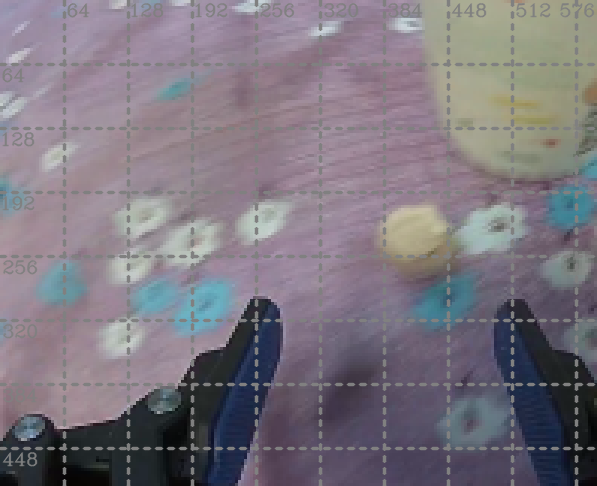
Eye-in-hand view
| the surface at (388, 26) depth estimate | 25 cm |
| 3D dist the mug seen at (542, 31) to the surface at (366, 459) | 14 cm |
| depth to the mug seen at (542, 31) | 11 cm |
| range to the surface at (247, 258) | 19 cm |
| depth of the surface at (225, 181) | 22 cm |
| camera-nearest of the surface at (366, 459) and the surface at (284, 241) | the surface at (366, 459) |
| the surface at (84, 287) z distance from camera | 21 cm |
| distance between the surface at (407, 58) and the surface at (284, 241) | 12 cm |
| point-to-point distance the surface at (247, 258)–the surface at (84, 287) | 8 cm |
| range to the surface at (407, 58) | 23 cm |
